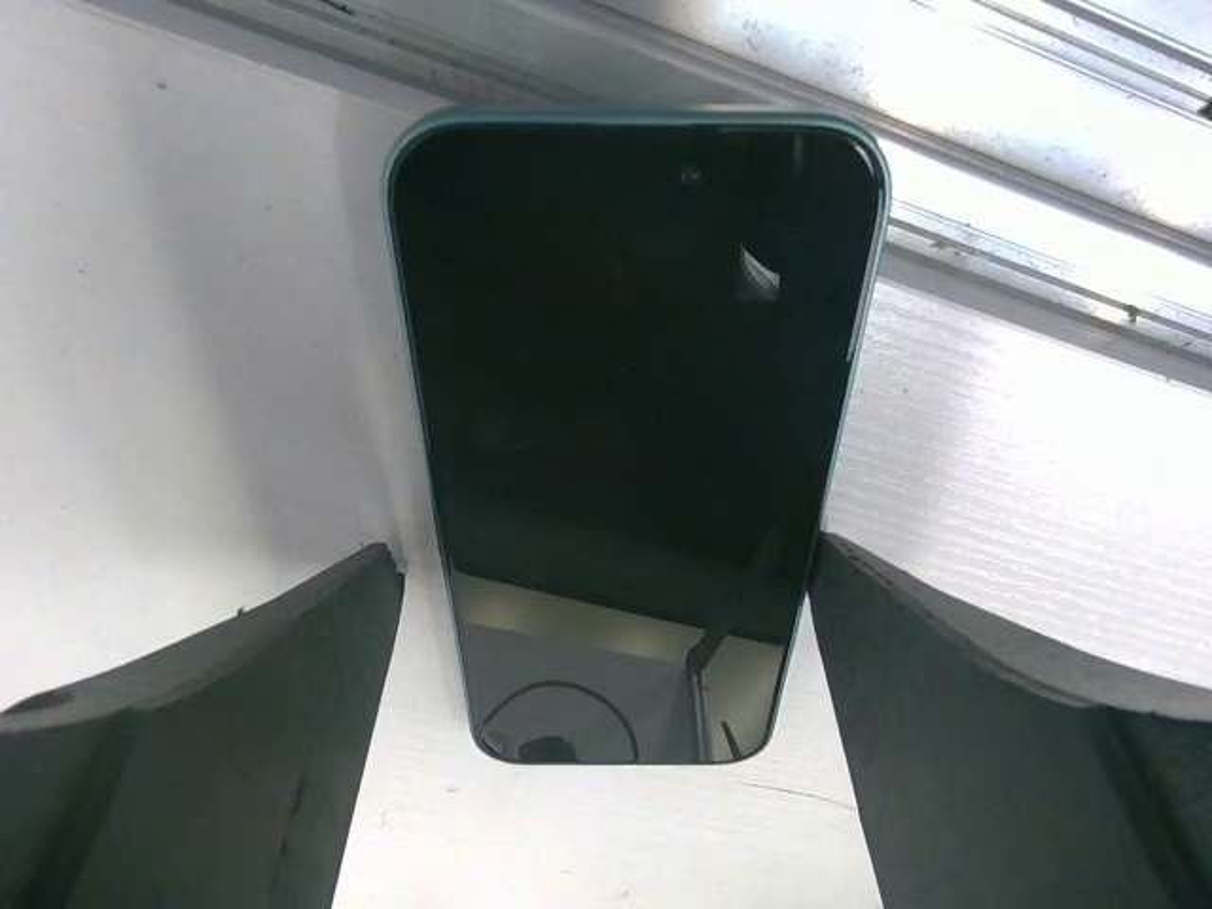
Query: Width across the phone seen at 633,288, please. Use a full sentence.
Result: The width across the phone seen at 633,288 works out to 6.7 centimetres.
Query: What's the distance from my viewpoint to the phone seen at 633,288? Use a full sentence.
Result: The distance from the camera to the phone seen at 633,288 comes out to 10.5 centimetres.
